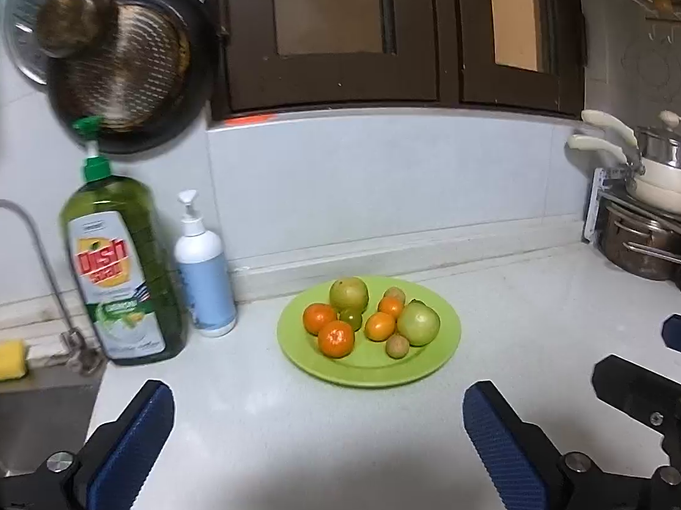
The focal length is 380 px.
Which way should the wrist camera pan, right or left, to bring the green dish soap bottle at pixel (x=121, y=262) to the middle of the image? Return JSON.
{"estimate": "left"}

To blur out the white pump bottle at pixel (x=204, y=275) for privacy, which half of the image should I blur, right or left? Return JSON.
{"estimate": "left"}

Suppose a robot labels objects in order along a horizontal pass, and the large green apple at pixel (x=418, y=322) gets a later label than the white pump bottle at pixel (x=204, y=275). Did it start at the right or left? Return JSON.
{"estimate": "left"}

